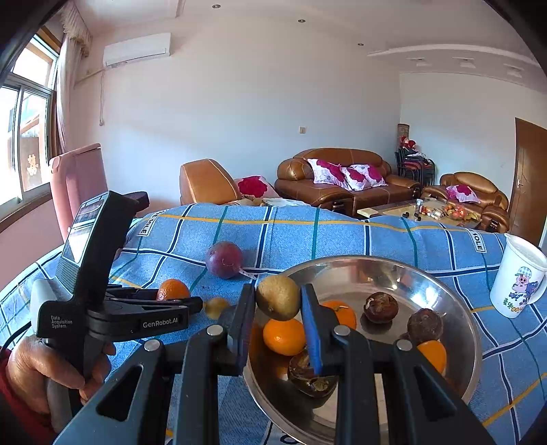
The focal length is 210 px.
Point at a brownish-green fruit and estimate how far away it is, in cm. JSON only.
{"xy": [278, 294], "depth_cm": 11.1}
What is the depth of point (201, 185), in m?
1.195
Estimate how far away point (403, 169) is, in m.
3.180
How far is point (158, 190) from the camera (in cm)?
207.6
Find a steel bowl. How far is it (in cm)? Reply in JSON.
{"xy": [348, 278], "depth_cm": 25.2}
